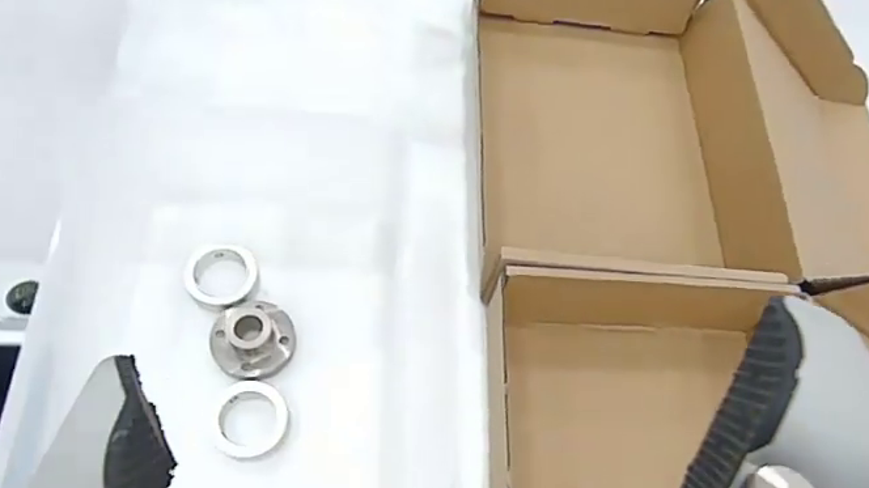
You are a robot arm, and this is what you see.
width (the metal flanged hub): 5.4 cm.
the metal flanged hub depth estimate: 42.0 cm.
